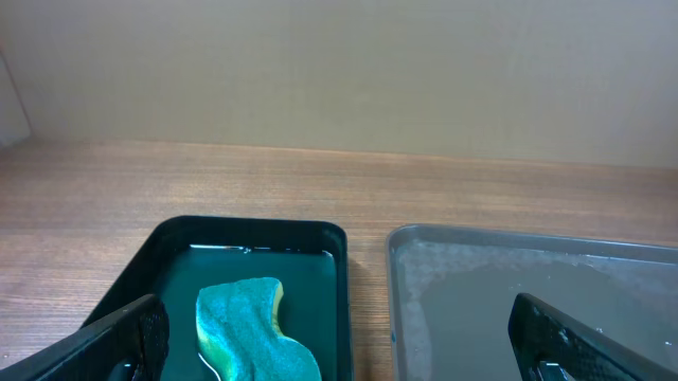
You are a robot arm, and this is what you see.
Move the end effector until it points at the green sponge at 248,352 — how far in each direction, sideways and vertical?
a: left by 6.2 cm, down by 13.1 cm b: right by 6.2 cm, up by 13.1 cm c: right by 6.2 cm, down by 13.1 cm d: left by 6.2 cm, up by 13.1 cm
a
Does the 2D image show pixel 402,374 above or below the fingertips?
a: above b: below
b
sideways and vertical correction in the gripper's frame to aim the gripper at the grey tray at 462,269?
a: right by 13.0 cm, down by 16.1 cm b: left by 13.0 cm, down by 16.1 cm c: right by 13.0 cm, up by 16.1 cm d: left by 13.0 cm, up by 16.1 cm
a
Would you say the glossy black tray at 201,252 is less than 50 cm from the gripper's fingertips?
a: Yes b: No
a
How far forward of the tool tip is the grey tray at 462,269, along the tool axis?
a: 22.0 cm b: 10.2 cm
a
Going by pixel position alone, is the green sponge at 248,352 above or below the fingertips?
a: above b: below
b
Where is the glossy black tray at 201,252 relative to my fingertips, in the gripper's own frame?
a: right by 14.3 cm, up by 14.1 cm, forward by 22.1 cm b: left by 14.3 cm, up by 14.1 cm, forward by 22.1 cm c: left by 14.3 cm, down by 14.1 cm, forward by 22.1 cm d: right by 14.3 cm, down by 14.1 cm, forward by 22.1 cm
c
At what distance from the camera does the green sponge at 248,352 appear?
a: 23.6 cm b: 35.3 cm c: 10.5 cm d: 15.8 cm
a
